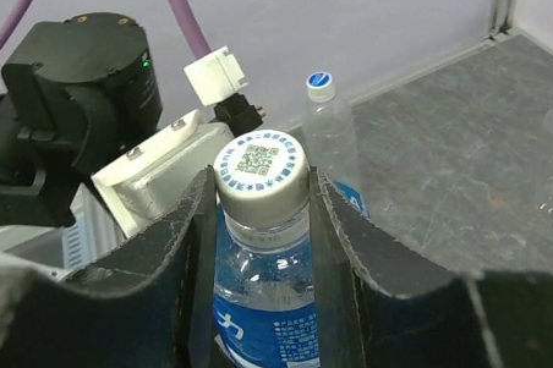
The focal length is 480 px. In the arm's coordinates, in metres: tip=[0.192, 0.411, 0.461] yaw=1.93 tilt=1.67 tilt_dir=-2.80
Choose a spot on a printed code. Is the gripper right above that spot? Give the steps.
Printed code: at (257, 159)
Where the gripper would land: (264, 181)
Error right in the picture ≈ 0.000 m
Error up in the picture ≈ -0.002 m
Picture right, in the arm's axes = (cos(yaw), sin(yaw)) = (cos(1.93), sin(1.93)) = (-0.352, 0.936)
Picture up, in the arm's axes = (-sin(yaw), cos(yaw)) = (-0.936, -0.352)
Move = error right × picture right + error up × picture up = 0.000 × (-0.352, 0.936) + (-0.002) × (-0.936, -0.352) = (0.002, 0.001) m
Goal = tip + move = (0.192, 0.411) + (0.002, 0.001) = (0.194, 0.412) m
Length of the move = √(0.002² + 0.001²) = 0.002 m
Lined up (within 0.02 m)? 0.002 < 0.02, so yes
